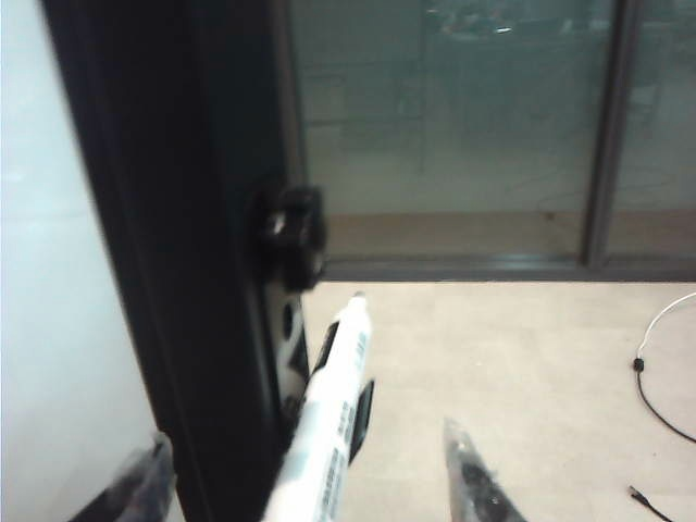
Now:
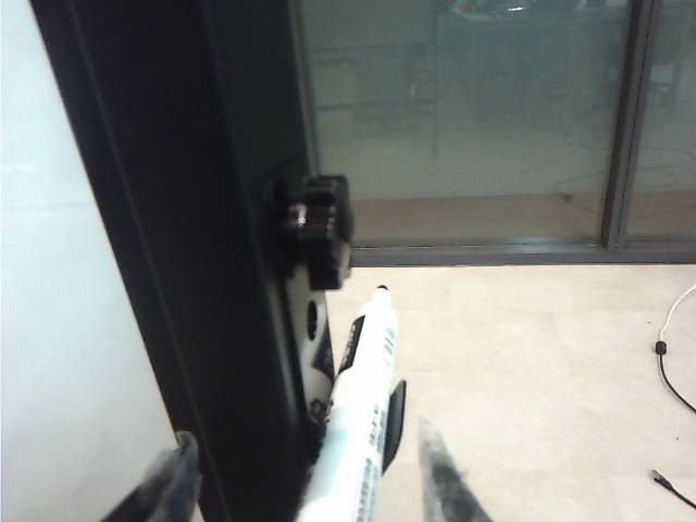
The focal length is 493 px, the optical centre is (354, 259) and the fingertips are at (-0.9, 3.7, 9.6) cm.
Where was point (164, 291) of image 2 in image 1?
[155, 292]
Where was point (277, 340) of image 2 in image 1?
[255, 339]
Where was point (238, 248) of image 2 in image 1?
[221, 253]
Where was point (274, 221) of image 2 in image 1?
[254, 229]
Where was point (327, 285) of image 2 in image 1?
[299, 287]
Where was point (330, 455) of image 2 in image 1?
[302, 445]
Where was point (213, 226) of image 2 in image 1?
[200, 233]
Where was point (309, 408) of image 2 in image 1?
[283, 404]
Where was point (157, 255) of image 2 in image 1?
[149, 258]
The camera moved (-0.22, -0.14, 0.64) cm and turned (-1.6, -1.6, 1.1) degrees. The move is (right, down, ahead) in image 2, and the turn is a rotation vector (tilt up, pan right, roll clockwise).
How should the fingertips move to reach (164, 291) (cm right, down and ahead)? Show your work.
In image 1: (155, 292)
Lens distortion: small
Corrected for the turn = (155, 292) rotated by (1.6, 1.6, -1.1) degrees = (172, 282)
Parallax in y = 282 − 291 = -9 px, too small to triangulate
Depth ≈ 8.8 cm
Right of the camera = (x − centre x) × depth / focal length = (164 − 354) × 8.8 / 493 = -3.4 cm
Down from the camera = (y − centre y) × depth / focal length = (291 − 259) × 8.8 / 493 = 0.6 cm
Offset = (right, down, depth) − fingertips = (-3.4, 0.6, 8.8) − (-0.9, 3.7, 9.6) = (-2.5, -3.1, -0.8) cm
Is that point where the fingertips would close? no
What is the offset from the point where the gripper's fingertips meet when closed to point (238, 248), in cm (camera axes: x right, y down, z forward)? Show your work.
In image 1: (221, 253)
Lens distortion: small
Corrected for the turn = (221, 253) rotated by (1.6, 1.6, -1.1) degrees = (235, 242)
Parallax in y = 242 − 248 = -6 px, too small to triangulate
Depth ≈ 8.1 cm
Right of the camera = (x − centre x) × depth / focal length = (238 − 354) × 8.1 / 493 = -1.9 cm
Down from the camera = (y − centre y) × depth / focal length = (248 − 259) × 8.1 / 493 = -0.2 cm
Offset = (right, down, depth) − fingertips = (-1.9, -0.2, 8.1) − (-0.9, 3.7, 9.6) = (-1.0, -3.9, -1.5) cm
Is that point where the fingertips would close? no
